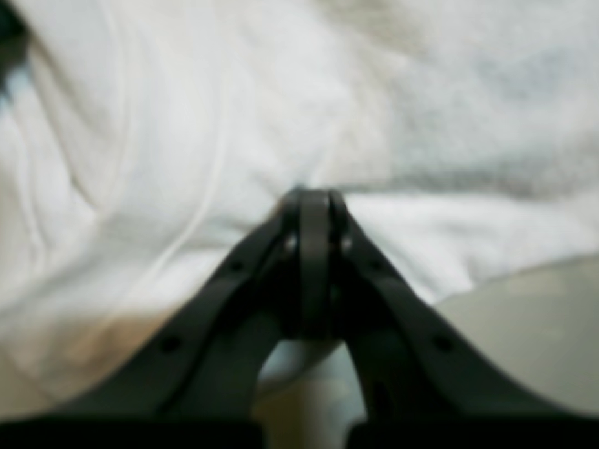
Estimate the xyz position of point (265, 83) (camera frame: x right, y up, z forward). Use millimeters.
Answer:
(-11, 48, 121)

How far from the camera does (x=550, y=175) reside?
0.12 m

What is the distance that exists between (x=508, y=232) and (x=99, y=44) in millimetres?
151

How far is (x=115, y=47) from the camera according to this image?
0.12 metres

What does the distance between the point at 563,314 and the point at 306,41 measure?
131 millimetres

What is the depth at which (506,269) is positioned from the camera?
0.12 meters

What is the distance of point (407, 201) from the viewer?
0.404 ft

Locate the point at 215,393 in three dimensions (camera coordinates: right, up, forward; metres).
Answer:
(-0.016, -0.032, 0.066)

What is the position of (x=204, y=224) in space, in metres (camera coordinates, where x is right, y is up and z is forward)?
(-0.032, 0.000, 0.120)

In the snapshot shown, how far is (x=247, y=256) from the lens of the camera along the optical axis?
3.55 inches

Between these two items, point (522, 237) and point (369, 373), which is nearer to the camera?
point (369, 373)

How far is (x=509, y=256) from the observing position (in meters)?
0.12

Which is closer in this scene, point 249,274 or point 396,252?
point 249,274

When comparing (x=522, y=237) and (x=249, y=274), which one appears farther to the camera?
(x=522, y=237)

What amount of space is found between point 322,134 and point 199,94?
44mm

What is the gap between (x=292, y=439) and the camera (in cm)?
13.0

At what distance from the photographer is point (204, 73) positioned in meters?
0.12

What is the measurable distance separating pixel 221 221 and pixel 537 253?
110 millimetres

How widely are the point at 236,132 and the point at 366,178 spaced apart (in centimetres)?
4.7

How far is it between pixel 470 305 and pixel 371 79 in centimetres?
8.7

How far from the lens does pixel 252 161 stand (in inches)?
4.68
